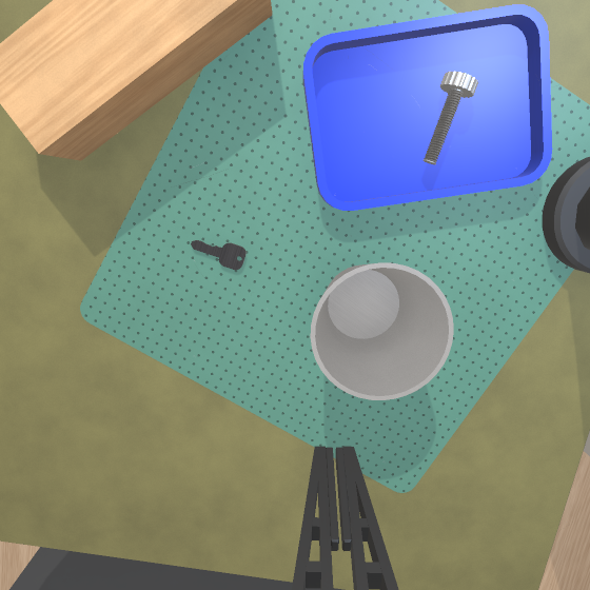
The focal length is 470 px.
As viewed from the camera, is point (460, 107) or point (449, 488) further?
point (449, 488)

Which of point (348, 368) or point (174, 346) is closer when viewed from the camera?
point (348, 368)

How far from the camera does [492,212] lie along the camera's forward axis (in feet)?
1.177

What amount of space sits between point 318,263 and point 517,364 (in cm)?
18.4

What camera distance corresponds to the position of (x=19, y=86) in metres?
0.285

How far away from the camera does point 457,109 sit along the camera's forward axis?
34.0cm

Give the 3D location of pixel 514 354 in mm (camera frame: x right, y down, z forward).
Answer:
(179, 49, 383)

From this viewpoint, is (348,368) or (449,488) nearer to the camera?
(348,368)

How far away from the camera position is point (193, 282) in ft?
1.214

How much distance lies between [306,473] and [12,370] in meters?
0.260

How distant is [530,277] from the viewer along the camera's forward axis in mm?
369

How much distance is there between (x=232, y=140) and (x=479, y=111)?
0.182 m

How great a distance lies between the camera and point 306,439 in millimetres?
398

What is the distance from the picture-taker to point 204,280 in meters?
0.370

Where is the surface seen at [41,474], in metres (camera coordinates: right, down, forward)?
(-0.219, 0.155, 0.406)

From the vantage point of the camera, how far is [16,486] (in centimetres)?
40.8

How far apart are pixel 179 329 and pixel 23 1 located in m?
0.258
